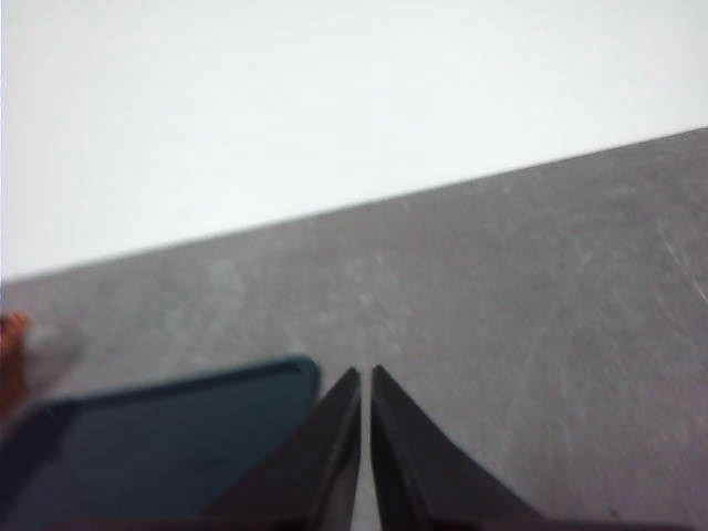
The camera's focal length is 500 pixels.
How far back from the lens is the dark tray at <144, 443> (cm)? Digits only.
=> 37.6
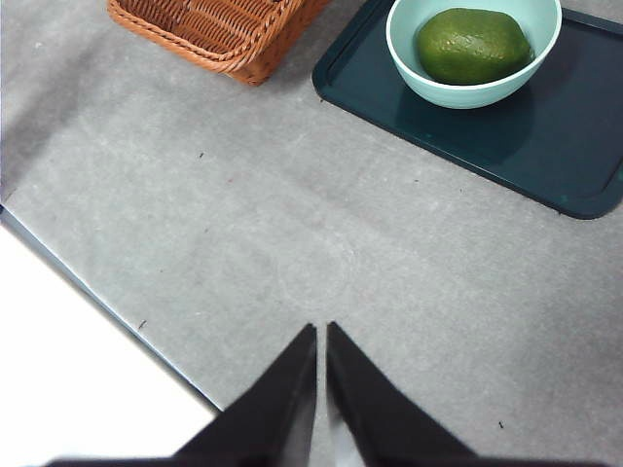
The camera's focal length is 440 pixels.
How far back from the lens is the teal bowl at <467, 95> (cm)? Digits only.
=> 30.6
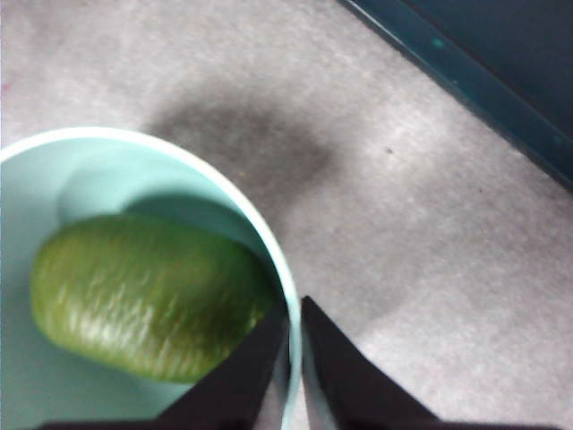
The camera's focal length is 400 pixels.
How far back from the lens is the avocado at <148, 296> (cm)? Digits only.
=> 11.0
